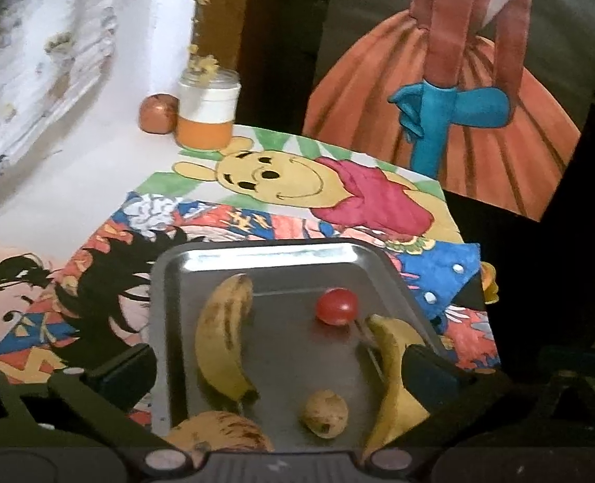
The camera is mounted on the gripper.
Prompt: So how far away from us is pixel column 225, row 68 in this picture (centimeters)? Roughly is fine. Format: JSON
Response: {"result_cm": 53}

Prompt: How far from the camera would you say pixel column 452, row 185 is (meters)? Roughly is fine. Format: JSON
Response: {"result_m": 0.79}

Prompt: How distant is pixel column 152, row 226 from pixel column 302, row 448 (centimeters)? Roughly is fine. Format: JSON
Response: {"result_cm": 25}

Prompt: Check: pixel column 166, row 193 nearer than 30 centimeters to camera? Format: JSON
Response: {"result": false}

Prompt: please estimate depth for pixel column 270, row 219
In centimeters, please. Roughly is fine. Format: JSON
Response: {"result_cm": 37}

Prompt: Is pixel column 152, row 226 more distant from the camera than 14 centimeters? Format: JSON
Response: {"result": true}

